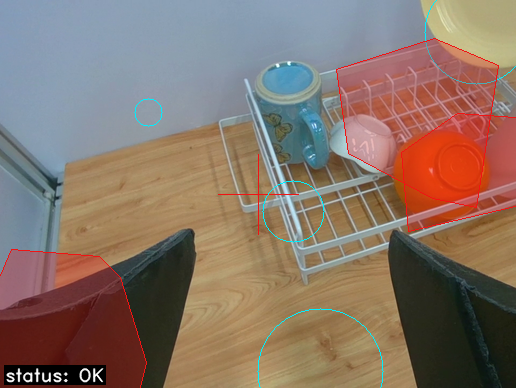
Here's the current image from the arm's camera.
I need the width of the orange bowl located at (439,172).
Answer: roughly 10.5 centimeters
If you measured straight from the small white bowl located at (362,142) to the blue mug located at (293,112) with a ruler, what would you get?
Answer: roughly 9.4 centimeters
